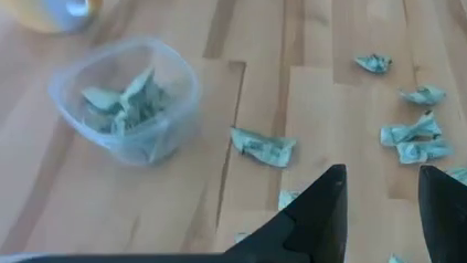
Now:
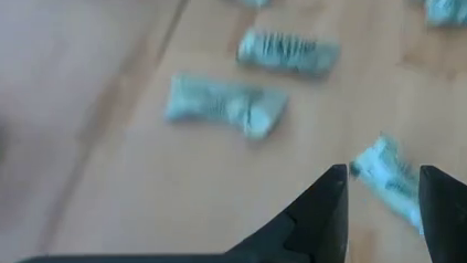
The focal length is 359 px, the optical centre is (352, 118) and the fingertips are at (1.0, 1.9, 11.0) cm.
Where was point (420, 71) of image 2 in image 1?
[402, 201]
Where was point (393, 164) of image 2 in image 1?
out of view
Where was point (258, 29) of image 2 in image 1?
[286, 185]
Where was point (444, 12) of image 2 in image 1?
[411, 156]
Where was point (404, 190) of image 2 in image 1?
out of view
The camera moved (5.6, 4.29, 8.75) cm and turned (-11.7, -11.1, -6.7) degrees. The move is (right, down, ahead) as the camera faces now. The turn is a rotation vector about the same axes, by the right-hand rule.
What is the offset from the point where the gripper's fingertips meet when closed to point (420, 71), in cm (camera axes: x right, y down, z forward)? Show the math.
Same point in image 1: (402, 201)
Lens distortion: small
Corrected for the turn = (402, 201) rotated by (11.7, 11.1, 6.7) degrees = (467, 138)
Parallax in y = 138 − 71 = 67 px
Pixels from centre = 138 − 118 = 20 px
Depth = (focal length × move down − pixels from centre × move ahead) / parallax = (359 × 4.29 − 20 × 8.75) / 67 = (1540.11 − 175) / 67 = 1365.11 / 67 = 20.4 cm
Right of the camera = (x − centre x) × depth / focal length = (420 − 352) × 20.4 / 359 = 3.9 cm
Down from the camera = (y − centre y) × depth / focal length = (71 − 118) × 20.4 / 359 = -2.7 cm
From the fingertips = (right, down, depth) − fingertips = (3.9, -2.7, 20.4) − (1.0, 1.9, 11.0) = (2.9, -4.6, 9.4) cm
Is that point where the fingertips would close? no
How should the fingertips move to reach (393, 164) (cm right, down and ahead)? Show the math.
Same point in image 1: out of view, so can't triangulate
Depth by eye ≈ 17.1 cm
Right of the camera = (x − centre x) × depth / focal length = (393 − 352) × 17.1 / 359 = 2.0 cm
Down from the camera = (y − centre y) × depth / focal length = (164 − 118) × 17.1 / 359 = 2.2 cm
From the fingertips = (right, down, depth) − fingertips = (2.0, 2.2, 17.1) − (1.0, 1.9, 11.0) = (1.0, 0.3, 6.1) cm
Is that point where the fingertips would close? no
